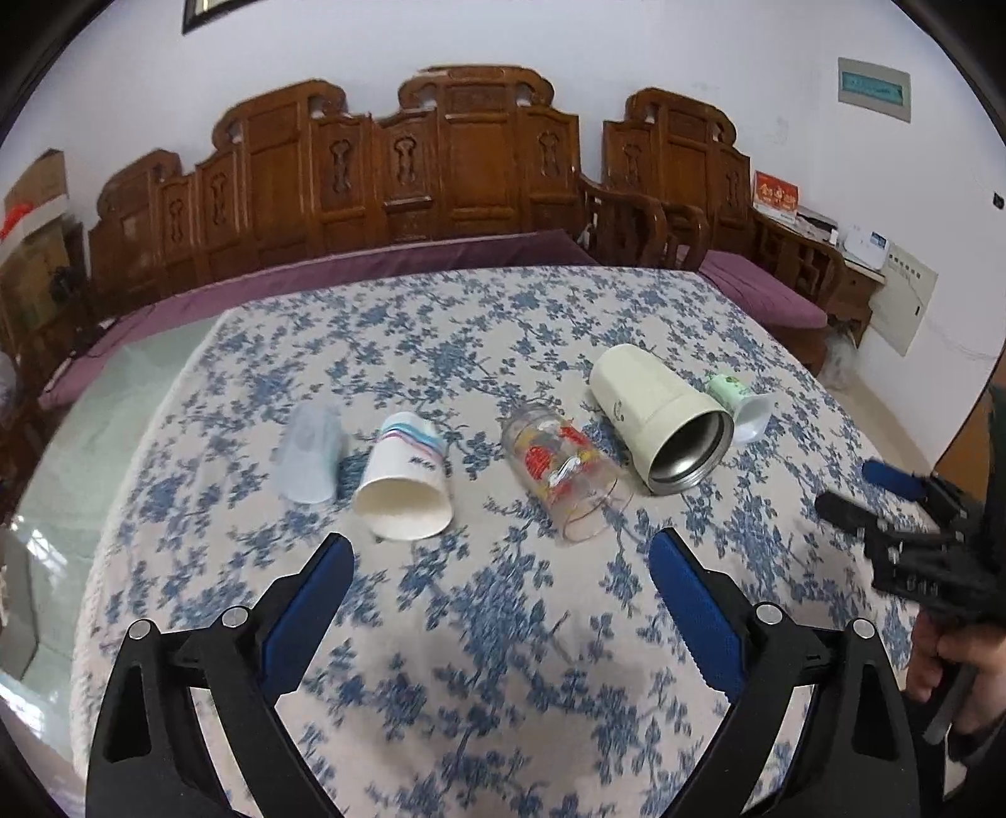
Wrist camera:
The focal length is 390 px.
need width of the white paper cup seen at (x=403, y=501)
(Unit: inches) 2.4
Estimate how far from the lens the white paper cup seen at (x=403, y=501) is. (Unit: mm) 261
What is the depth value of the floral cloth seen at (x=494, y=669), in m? 0.213
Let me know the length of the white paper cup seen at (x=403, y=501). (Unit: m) 0.097
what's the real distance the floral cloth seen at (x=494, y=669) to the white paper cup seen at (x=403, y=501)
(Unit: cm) 13.0
